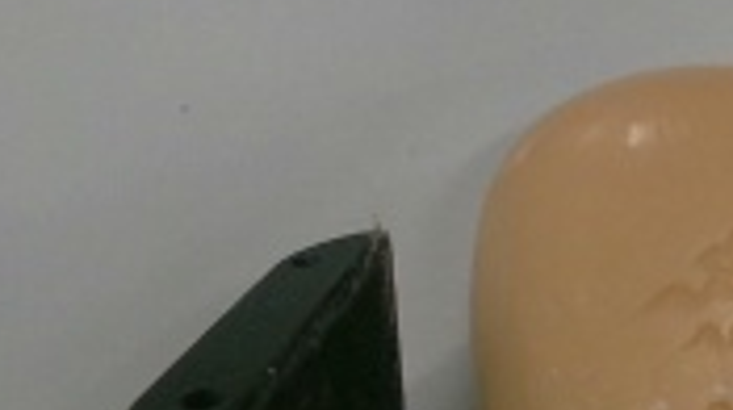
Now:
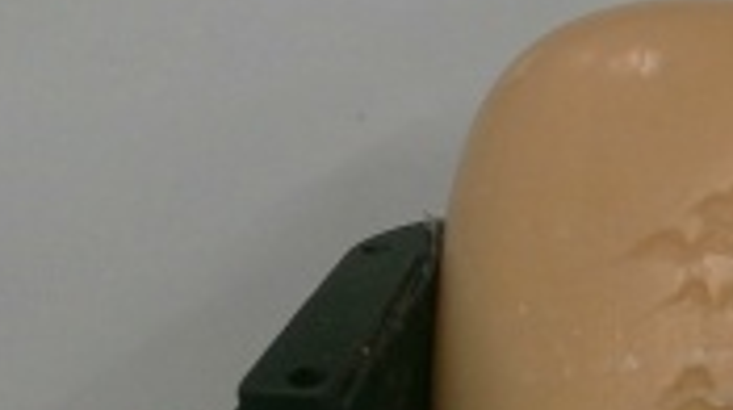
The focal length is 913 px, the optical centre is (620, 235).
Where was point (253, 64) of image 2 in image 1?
[63, 49]
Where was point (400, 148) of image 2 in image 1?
[236, 149]
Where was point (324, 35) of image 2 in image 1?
[155, 10]
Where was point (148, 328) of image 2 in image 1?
out of view
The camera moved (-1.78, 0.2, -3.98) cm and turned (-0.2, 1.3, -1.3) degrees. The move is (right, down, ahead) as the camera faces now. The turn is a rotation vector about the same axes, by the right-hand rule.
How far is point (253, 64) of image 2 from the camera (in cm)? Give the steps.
Match in image 1: (63, 49)
Lens distortion: small
With the camera's turn undone = (63, 49) rotated by (0.2, -1.3, 1.3) degrees = (38, 30)
Parallax in x = 38 − 253 = -215 px
Pixels from centre = 38 − 620 = -582 px
Depth = (focal length × move right − pixels from centre × move ahead) / parallax = (913 × (-1.78) − (-582) × (-3.98)) / (-215) = (-1625.14 − 2316.36) / (-215) = -3941.5 / (-215) = 18.3 cm
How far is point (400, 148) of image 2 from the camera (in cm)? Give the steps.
Match in image 1: (236, 149)
Lens distortion: small
With the camera's turn undone = (236, 149) rotated by (0.2, -1.3, 1.3) degrees = (213, 136)
Parallax in x = 213 − 400 = -187 px
Pixels from centre = 213 − 620 = -407 px
Depth = (focal length × move right − pixels from centre × move ahead) / parallax = (913 × (-1.78) − (-407) × (-3.98)) / (-187) = (-1625.14 − 1619.86) / (-187) = -3245 / (-187) = 17.4 cm
